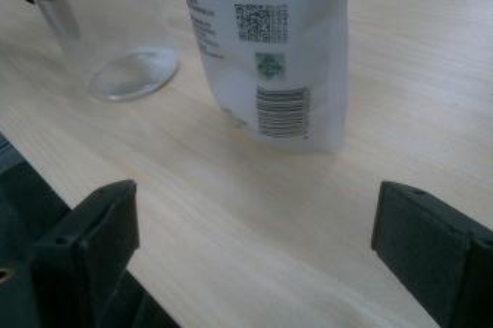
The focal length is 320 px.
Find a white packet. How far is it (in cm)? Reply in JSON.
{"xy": [272, 41], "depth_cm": 12.9}
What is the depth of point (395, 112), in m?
0.192
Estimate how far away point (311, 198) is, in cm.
16.0
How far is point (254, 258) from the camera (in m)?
0.143
